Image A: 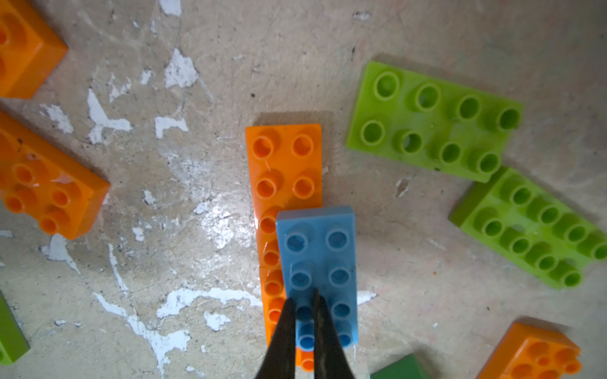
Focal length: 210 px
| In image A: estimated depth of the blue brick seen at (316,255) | 9 centimetres |
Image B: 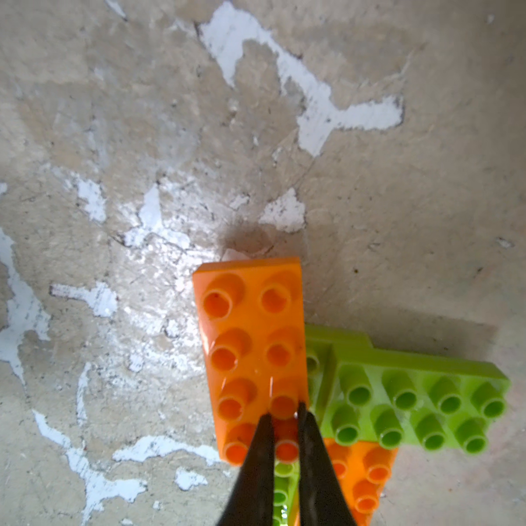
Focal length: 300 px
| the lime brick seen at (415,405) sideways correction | right: 4 centimetres |
